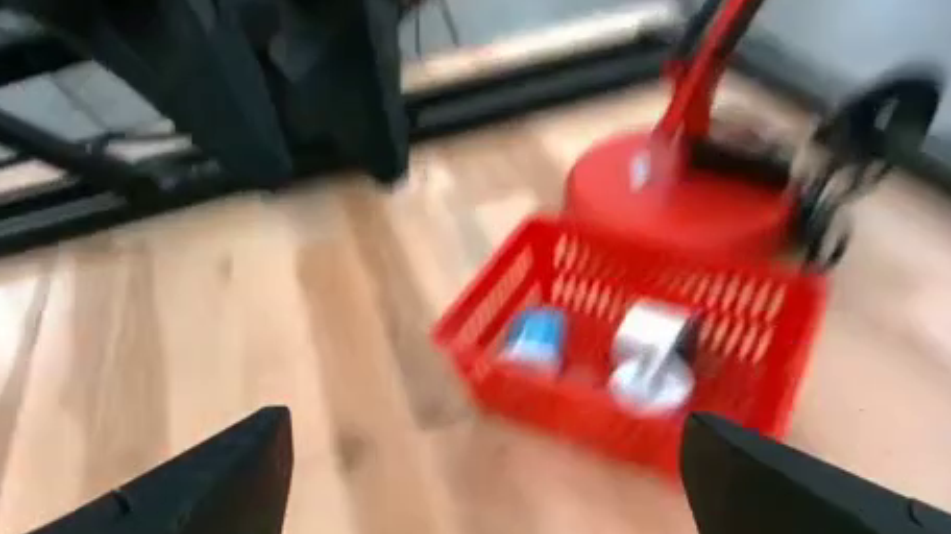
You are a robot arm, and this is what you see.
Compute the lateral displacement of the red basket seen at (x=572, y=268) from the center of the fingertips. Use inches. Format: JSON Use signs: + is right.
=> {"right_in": 2.8}
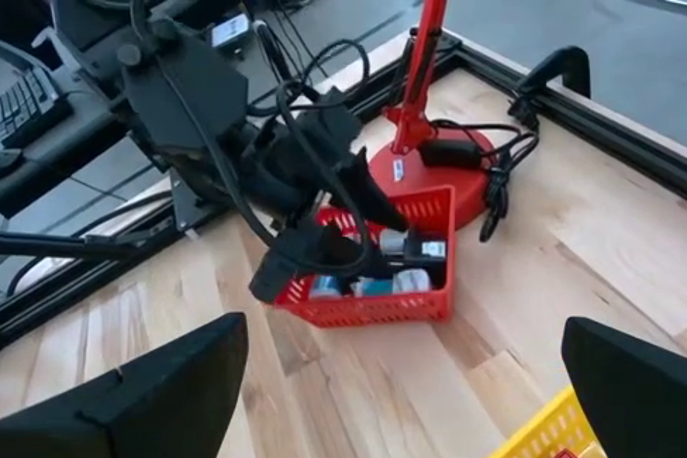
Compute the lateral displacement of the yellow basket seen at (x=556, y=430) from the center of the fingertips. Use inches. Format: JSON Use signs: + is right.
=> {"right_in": 3.8}
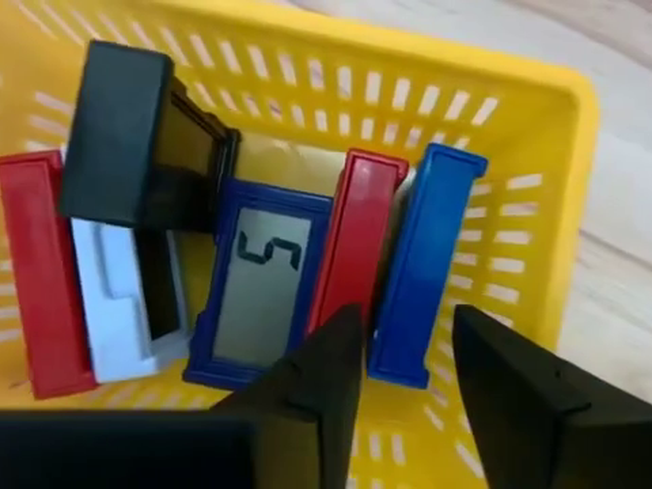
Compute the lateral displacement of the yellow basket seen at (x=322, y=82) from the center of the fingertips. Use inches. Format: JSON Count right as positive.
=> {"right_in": -0.8}
